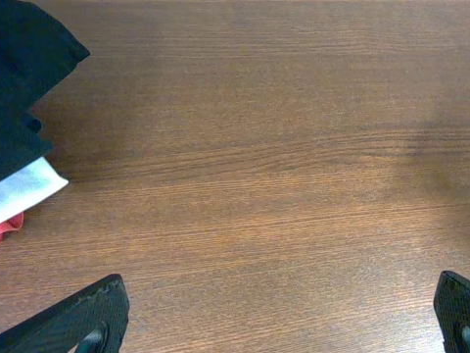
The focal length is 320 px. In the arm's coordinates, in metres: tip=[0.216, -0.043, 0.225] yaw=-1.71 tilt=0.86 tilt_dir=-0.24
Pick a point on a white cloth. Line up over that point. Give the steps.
White cloth: pixel (28, 191)
Spot straight below the gripper: (253, 304)
Error right in the image ≈ -0.225 m
Error up in the image ≈ 0.098 m
Image right, in the arm's axes = (cos(yaw), sin(yaw)) = (cos(-1.71), sin(-1.71)) = (-0.139, -0.990)
Image up, in the arm's axes = (-sin(yaw), cos(yaw)) = (0.990, -0.139)
Move = error right × image right + error up × image up = -0.225 × (-0.139, -0.990) + 0.098 × (0.990, -0.139) = (0.128, 0.209) m
New position = tip + move = (0.216, -0.043) + (0.128, 0.209) = (0.344, 0.166) m
Length of the move = √(0.128² + 0.209²) = 0.245 m
Lined up before the move (within 0.02 m)? 0.245 ≥ 0.02, so no
